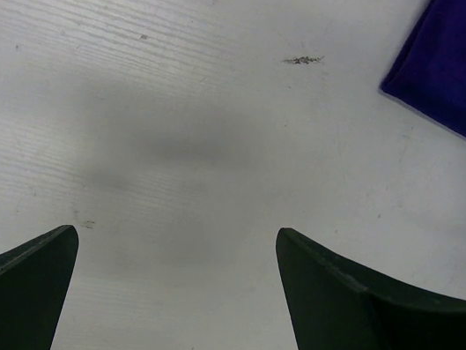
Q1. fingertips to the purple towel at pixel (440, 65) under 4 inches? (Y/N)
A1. N

